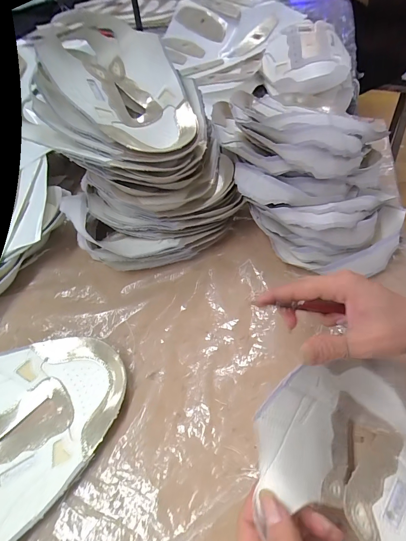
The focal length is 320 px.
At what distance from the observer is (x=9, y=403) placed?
334 millimetres

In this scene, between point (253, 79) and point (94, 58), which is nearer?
point (94, 58)

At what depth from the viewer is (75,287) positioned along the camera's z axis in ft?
1.377

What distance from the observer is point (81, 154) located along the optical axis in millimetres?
361

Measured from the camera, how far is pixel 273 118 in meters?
0.378

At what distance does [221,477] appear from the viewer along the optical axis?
0.284 metres

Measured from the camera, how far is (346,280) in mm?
260

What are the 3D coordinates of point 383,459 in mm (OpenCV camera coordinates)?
(147, 153, 262)

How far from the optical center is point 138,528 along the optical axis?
26.8cm

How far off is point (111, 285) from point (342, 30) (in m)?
0.958

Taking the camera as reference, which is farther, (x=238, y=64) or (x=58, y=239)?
(x=238, y=64)

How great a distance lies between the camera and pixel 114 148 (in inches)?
14.76

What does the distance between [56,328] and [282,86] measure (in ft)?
2.010

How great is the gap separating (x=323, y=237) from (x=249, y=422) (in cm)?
22.2

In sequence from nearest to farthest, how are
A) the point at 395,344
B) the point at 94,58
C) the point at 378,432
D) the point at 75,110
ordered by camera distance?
the point at 395,344, the point at 378,432, the point at 75,110, the point at 94,58

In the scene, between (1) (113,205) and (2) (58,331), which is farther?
(1) (113,205)

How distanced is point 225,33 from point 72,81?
635 mm

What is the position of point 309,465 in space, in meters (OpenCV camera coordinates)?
(0.075, 0.138, 0.227)

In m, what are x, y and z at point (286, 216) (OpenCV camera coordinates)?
(0.099, -0.064, 0.383)

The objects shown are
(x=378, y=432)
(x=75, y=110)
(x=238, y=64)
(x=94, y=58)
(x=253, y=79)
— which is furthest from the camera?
(x=238, y=64)

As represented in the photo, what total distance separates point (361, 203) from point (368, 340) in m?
0.199

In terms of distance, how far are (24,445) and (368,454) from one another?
310 mm

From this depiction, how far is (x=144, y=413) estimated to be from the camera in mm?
319
